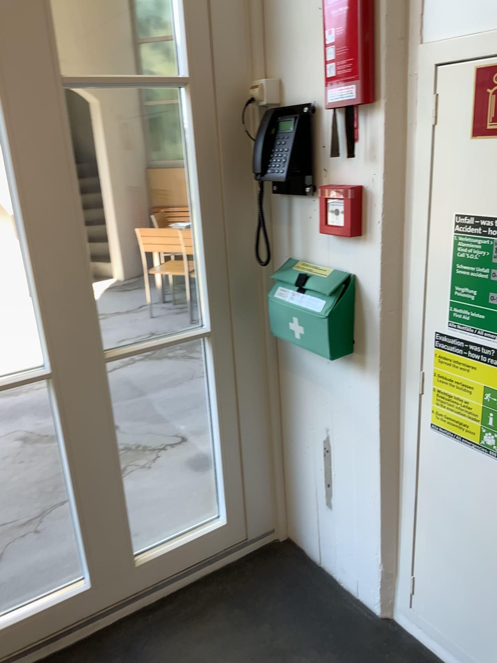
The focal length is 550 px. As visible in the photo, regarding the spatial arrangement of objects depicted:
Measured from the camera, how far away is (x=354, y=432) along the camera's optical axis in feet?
5.75

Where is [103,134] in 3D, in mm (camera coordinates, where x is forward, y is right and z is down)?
(3053, -793, -1045)

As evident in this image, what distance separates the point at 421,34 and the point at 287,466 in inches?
60.5

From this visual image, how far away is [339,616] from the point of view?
1.88 m

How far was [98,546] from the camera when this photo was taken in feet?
6.00

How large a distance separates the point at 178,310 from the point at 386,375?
1417 mm

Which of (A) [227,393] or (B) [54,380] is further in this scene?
(A) [227,393]

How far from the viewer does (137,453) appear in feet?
9.47

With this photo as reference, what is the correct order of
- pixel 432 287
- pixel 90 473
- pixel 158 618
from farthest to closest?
pixel 158 618 > pixel 90 473 > pixel 432 287

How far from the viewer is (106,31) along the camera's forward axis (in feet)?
8.89

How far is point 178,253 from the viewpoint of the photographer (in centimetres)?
219

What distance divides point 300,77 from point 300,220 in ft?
1.35

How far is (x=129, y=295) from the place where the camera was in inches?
132

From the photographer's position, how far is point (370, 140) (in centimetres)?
142

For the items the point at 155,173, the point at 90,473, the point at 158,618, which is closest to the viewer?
the point at 90,473

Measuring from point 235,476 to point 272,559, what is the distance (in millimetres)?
370

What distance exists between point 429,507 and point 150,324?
197 cm

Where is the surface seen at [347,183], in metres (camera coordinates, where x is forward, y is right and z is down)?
(1.52, 0.27, -0.38)

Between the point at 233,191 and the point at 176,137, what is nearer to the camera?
the point at 233,191

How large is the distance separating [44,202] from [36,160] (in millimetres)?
107

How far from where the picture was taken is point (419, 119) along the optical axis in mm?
1332

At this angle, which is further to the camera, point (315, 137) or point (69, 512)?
point (69, 512)

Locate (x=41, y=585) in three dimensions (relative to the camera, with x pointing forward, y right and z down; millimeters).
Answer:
(2055, -764, 969)
